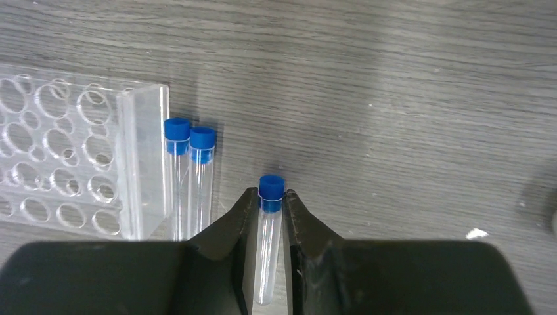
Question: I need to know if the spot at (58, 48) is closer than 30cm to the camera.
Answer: Yes.

